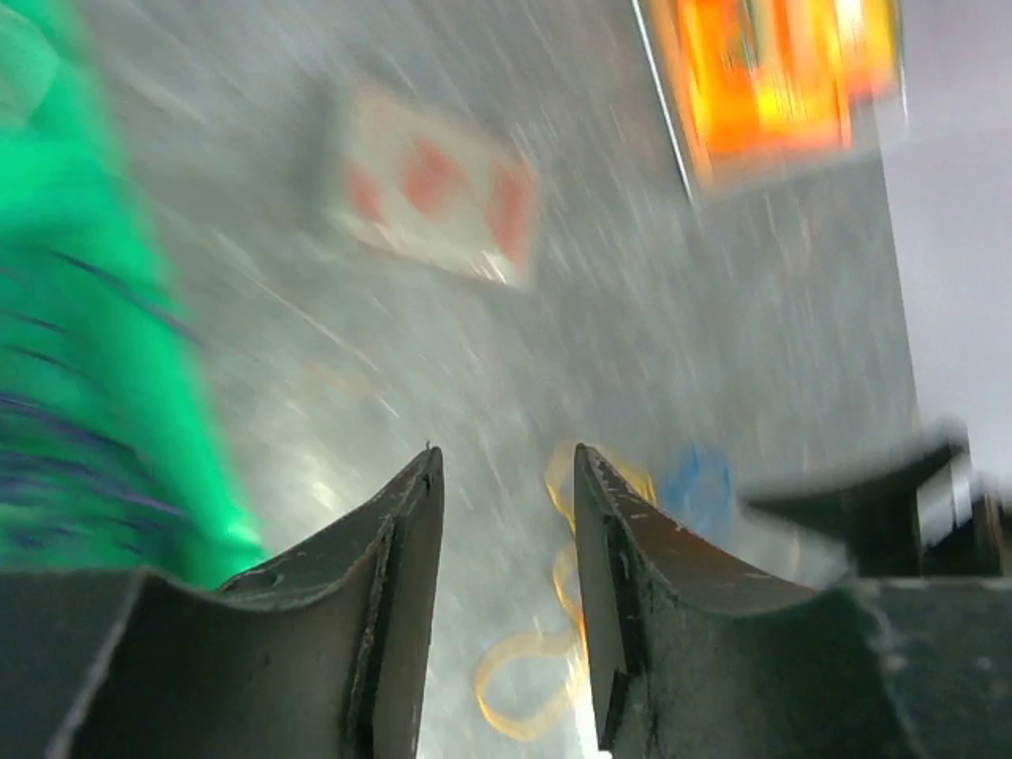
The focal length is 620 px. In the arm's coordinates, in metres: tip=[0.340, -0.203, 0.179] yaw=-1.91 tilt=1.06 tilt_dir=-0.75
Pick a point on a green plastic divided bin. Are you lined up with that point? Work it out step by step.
Green plastic divided bin: at (114, 473)
Where the gripper would land if it went straight down: (299, 444)
Gap right in the image ~ -0.073 m
Gap up in the image ~ -0.009 m
Image right, in the arm's axes = (cos(yaw), sin(yaw)) = (cos(-1.91), sin(-1.91)) = (-0.333, -0.943)
Image up, in the arm's axes = (-sin(yaw), cos(yaw)) = (0.943, -0.333)
Move = gap right * image right + gap up * image up = -0.073 * (-0.333, -0.943) + (-0.009) * (0.943, -0.333) = (0.016, 0.072) m
Target = tip + move = (0.340, -0.203) + (0.016, 0.072) = (0.356, -0.131) m
Distance to move = sqrt(0.016**2 + 0.072**2) = 0.074 m
Lined up (within 0.02 m)? 0.074 >= 0.02, so no
